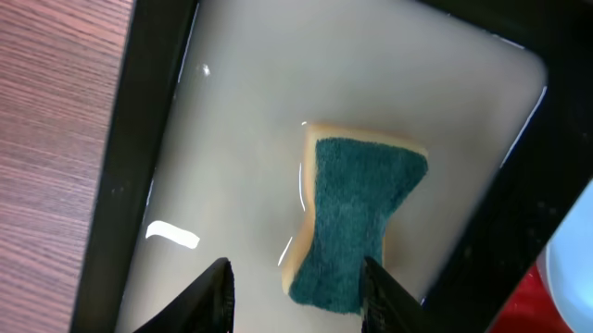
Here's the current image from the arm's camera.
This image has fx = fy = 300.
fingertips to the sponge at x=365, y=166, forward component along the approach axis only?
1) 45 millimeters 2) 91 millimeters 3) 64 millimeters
1)
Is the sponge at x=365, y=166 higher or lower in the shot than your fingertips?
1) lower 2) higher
2)
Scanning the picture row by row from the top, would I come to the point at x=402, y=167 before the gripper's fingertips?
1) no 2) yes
2)
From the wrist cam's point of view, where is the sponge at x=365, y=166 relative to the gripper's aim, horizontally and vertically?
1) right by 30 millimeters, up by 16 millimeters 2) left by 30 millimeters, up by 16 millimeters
1)
